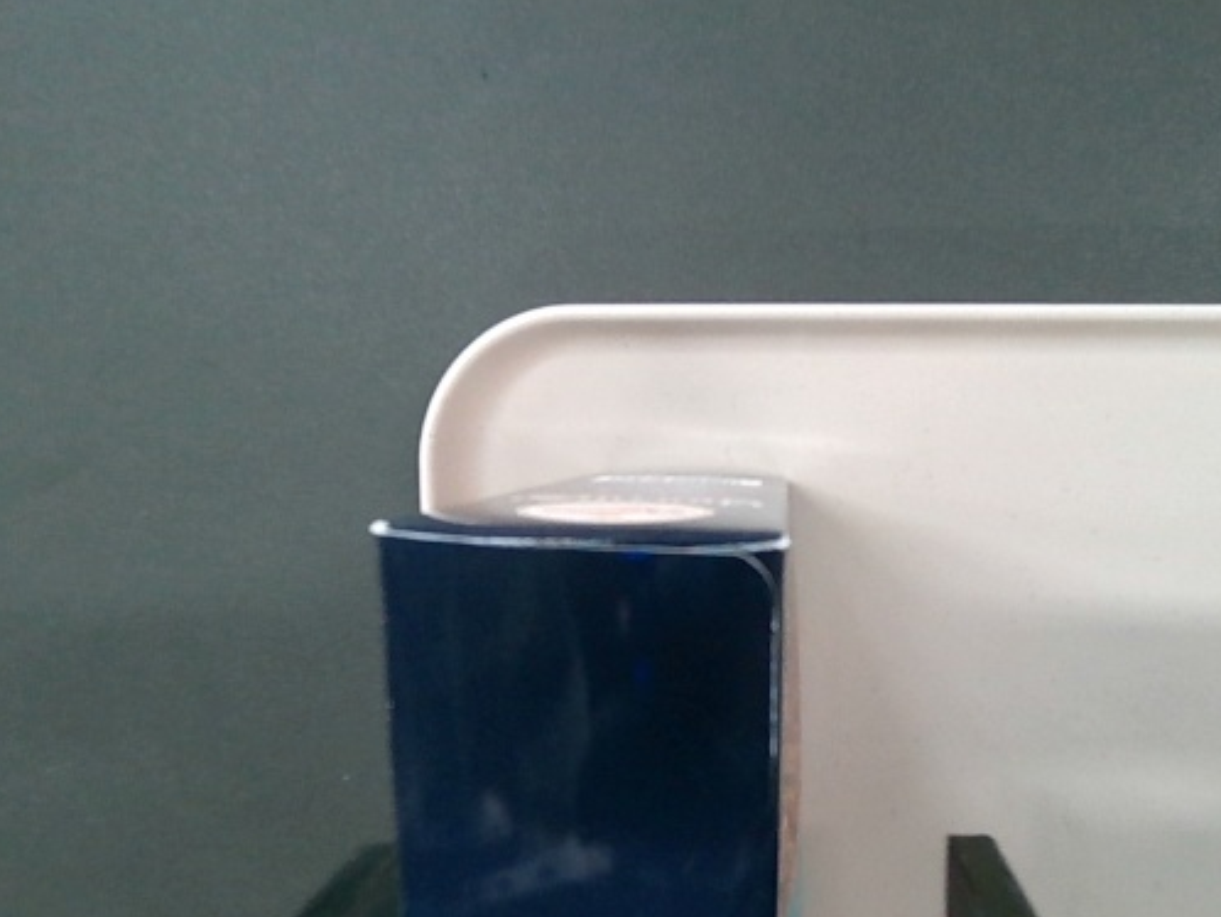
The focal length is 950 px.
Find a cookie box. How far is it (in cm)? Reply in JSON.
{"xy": [584, 795], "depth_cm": 9.7}
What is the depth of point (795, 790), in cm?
21.5
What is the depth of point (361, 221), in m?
0.215
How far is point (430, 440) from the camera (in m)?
0.210
